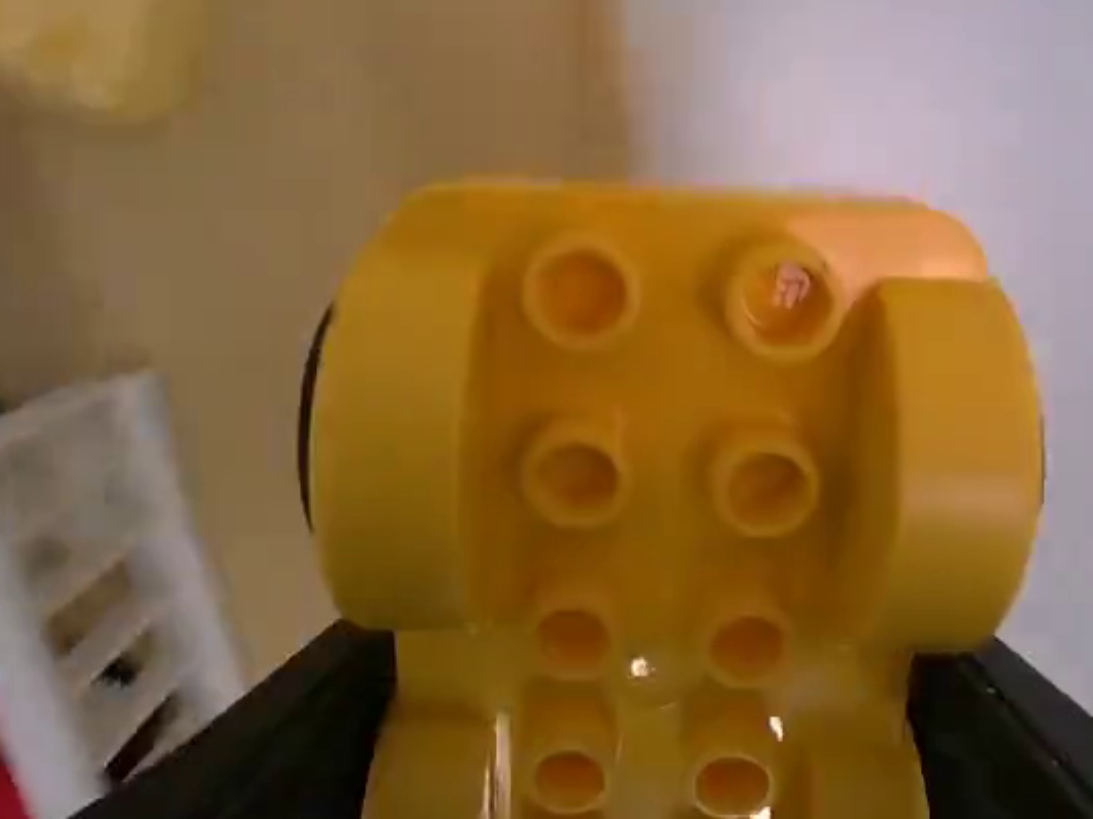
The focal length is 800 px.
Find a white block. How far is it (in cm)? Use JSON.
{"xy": [129, 523], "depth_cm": 15.2}
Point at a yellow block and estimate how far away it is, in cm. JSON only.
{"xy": [671, 362], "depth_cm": 6.4}
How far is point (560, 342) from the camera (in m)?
0.06
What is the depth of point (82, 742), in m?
0.14
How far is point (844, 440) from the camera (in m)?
0.07
